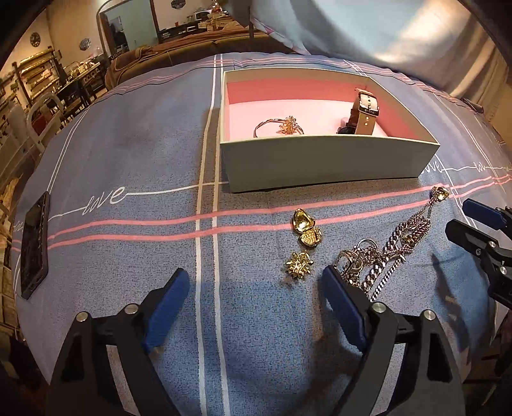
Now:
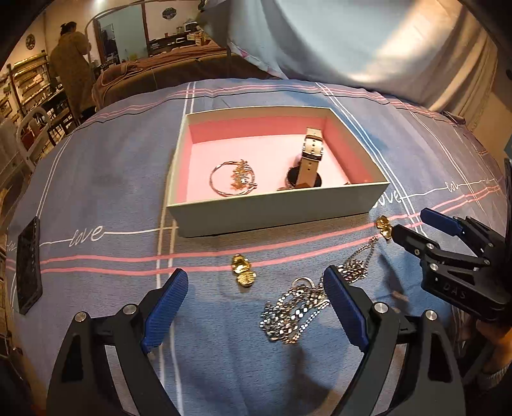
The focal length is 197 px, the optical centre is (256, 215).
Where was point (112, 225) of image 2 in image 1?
[138, 184]
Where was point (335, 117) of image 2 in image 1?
[376, 84]
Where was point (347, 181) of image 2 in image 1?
hidden
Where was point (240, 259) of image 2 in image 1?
[302, 214]
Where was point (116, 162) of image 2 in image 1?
[141, 125]
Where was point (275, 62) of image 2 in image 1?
[300, 41]
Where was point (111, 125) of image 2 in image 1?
[132, 96]
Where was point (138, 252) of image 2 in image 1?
[170, 212]
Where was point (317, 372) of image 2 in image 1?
hidden
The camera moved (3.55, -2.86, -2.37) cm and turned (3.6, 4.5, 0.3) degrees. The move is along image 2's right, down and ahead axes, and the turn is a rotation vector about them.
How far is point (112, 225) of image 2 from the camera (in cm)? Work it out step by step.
Match in image 1: (138, 184)
Lens distortion: too large to triangulate
Depth ≈ 17.7 cm
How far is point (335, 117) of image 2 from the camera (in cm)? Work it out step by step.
Match in image 1: (376, 84)
Lens distortion: too large to triangulate
Depth ≈ 22.3 cm
